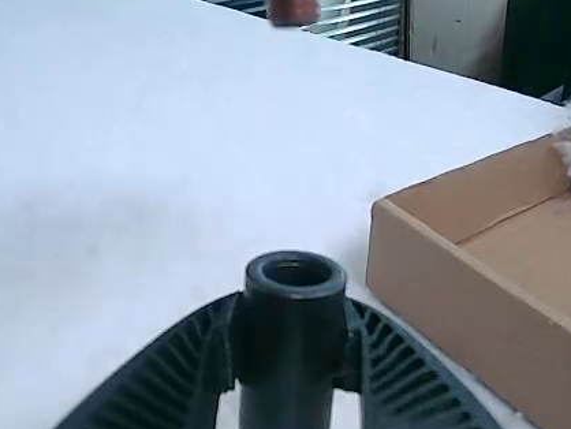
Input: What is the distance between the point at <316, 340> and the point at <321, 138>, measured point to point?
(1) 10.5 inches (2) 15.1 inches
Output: (1)
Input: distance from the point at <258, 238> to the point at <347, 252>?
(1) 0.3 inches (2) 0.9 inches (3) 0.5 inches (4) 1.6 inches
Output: (4)
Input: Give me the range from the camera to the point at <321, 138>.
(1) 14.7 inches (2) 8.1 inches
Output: (1)
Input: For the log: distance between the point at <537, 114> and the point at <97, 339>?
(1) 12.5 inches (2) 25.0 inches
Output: (1)
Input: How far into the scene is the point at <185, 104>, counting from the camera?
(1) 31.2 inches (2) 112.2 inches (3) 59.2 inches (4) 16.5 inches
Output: (4)
